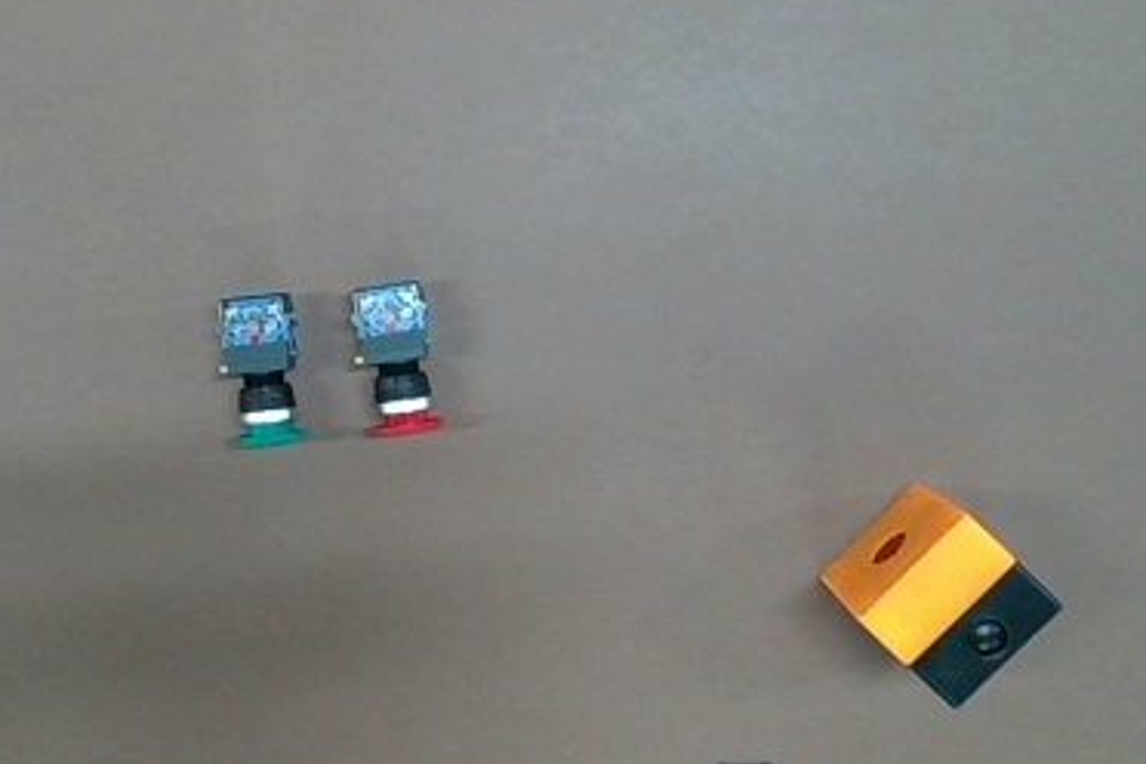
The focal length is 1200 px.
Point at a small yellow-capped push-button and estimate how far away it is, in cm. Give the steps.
Pixel: (925, 580)
Edge pixels: (871, 523), (1006, 658)
Size in pixels = sqrt((1006 - 871)**2 + (658 - 523)**2) = 191 px
Actual size ~ 9.1 cm
Depth = focal length * actual size / size in pixels = 1200 * 9.1 / 191 = 57.2 cm
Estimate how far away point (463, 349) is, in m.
0.635
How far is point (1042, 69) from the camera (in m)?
0.604
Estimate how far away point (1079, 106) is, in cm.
60.5
